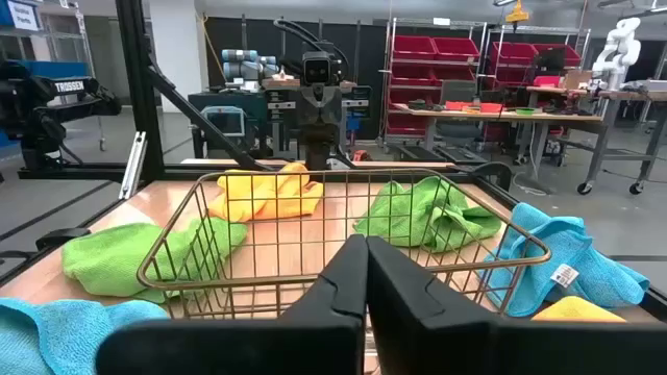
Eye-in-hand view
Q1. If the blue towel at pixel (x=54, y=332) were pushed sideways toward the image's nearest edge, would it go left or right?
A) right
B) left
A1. B

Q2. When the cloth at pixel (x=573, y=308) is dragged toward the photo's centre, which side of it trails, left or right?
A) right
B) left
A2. A

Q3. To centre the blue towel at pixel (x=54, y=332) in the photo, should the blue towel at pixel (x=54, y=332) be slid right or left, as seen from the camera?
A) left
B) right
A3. B

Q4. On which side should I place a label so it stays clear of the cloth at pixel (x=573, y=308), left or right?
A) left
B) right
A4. A

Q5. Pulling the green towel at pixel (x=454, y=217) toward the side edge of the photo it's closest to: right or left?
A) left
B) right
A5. B

